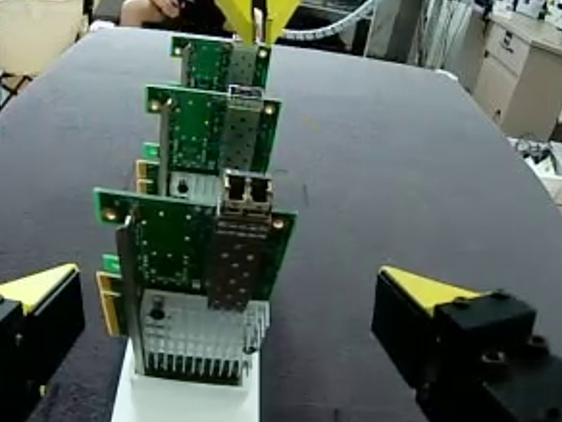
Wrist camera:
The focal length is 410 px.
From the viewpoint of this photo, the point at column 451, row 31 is 223.4cm away.
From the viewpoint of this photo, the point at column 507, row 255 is 35.6cm away.
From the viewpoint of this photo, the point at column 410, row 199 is 40.0cm away.
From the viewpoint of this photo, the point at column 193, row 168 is 20.5cm away.
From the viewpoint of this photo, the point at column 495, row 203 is 41.9cm away.
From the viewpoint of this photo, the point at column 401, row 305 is 10.4cm away.
